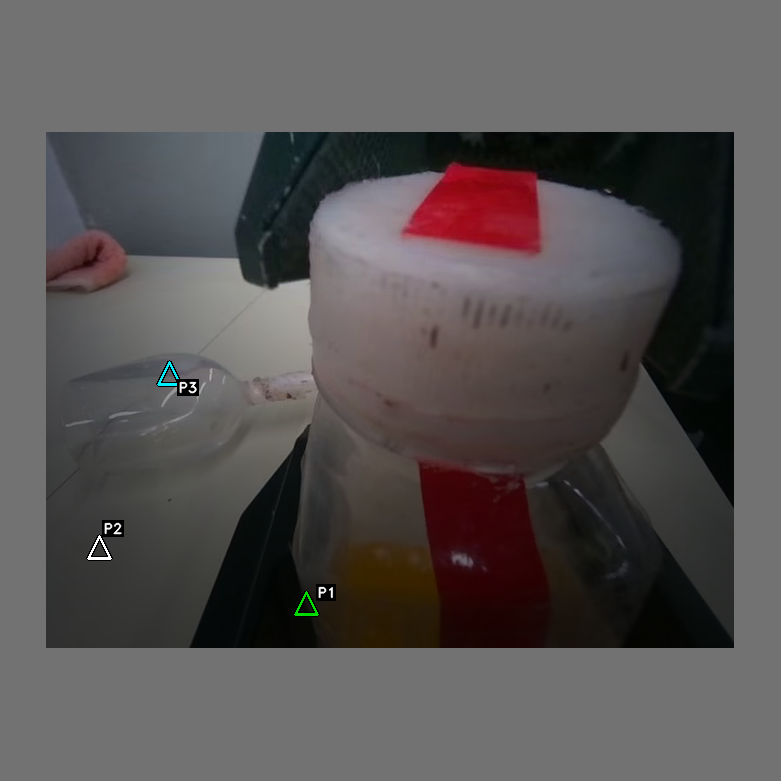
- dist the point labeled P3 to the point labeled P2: 10 centimeters.
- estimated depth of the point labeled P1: 6 centimeters.
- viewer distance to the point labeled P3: 24 centimeters.
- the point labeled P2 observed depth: 22 centimeters.
